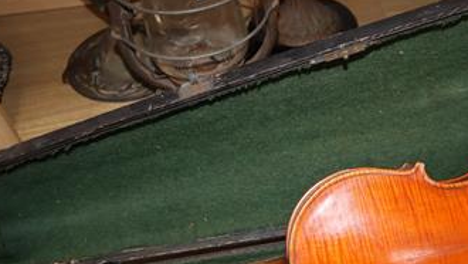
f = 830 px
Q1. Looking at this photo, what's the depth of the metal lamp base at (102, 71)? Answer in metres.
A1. 1.078 metres

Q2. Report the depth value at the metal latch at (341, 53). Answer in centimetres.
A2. 70.0 centimetres

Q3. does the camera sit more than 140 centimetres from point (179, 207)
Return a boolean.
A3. False

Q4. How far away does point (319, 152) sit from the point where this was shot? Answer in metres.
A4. 0.805 metres

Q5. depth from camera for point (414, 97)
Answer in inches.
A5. 31.0 inches

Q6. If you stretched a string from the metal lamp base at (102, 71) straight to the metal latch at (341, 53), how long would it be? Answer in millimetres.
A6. 481 millimetres

